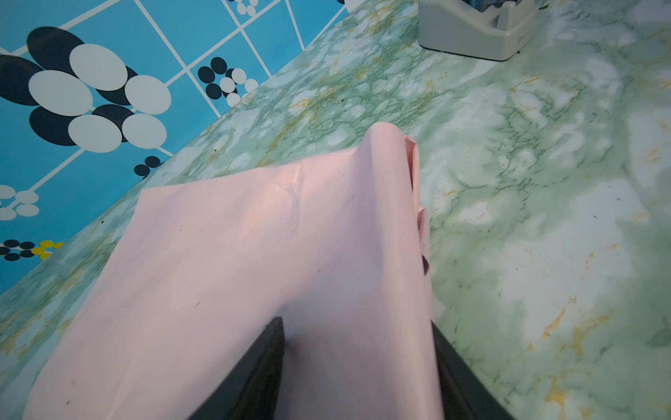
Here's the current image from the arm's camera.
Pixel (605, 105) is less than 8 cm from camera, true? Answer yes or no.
no

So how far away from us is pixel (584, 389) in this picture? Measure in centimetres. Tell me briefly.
11.0 cm.

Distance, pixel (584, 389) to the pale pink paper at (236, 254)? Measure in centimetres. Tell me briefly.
The distance is about 17.9 cm.

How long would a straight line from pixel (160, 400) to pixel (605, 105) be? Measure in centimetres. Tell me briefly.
Somewhere around 31.6 cm.

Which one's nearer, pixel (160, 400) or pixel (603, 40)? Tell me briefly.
Pixel (160, 400), I think.

